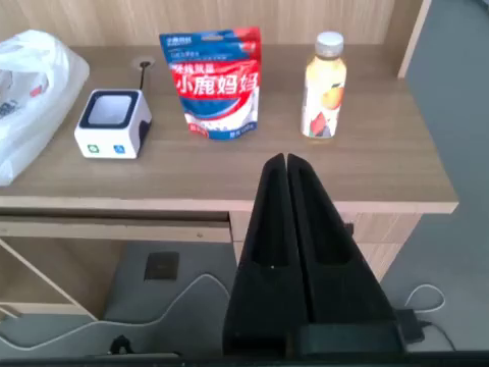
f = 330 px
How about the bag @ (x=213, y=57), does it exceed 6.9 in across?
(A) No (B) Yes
(A)
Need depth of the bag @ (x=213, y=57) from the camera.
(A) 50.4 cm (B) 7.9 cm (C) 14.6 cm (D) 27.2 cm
(A)
